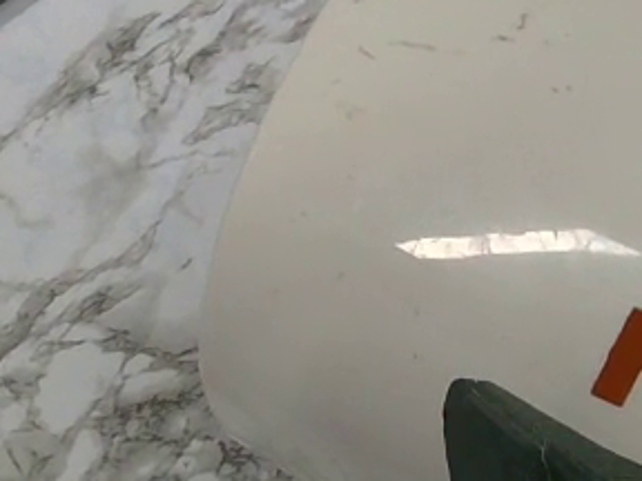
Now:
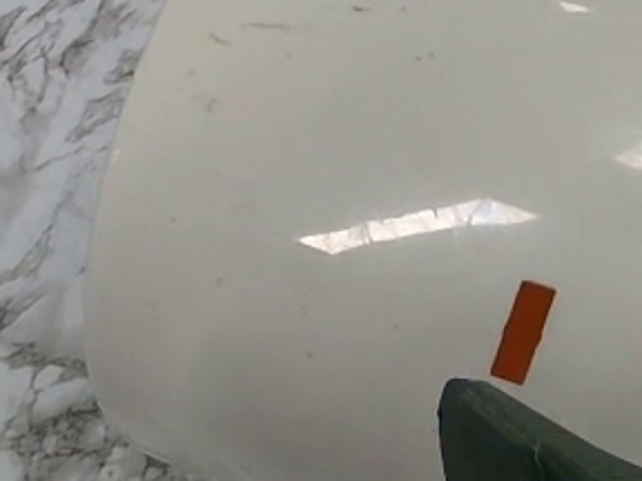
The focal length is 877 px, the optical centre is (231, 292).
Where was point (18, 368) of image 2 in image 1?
[111, 352]
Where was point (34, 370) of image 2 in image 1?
[125, 356]
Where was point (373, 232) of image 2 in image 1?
[493, 245]
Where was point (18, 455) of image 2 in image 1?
[100, 435]
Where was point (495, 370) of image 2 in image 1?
[597, 390]
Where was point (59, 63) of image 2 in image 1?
[184, 69]
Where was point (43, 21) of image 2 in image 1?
[175, 27]
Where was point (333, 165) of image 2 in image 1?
[461, 181]
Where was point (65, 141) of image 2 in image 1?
[181, 143]
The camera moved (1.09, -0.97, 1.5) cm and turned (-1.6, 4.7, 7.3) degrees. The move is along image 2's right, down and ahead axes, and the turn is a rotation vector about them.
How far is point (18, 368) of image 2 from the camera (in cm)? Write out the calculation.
Match in image 1: (111, 352)
Lens distortion: small
Corrected for the turn = (111, 352) rotated by (1.6, -4.7, -7.3) degrees = (44, 348)
Disparity in x = 44 - 18 = 26 px
Pixels from centre = 44 - 231 = -187 px
Depth = (focal length * move right - pixels from centre * move ahead) / disparity = (877 * 1.09 - (-187) * 1.5) / 26 = (955.93 - (-280.5)) / 26 = 1236.43 / 26 = 47.6 cm
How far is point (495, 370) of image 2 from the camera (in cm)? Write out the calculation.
Match in image 1: (597, 390)
Lens distortion: small
Corrected for the turn = (597, 390) rotated by (1.6, -4.7, -7.3) degrees = (522, 322)
Disparity in y = 322 - 370 = -48 px
Pixels from centre = 322 - 292 = 30 px
Depth = (focal length * move down - pixels from centre * move ahead) / disparity = (877 * (-0.97) - 30 * 1.5) / (-48) = (-850.69 - 45) / (-48) = -895.69 / (-48) = 18.7 cm
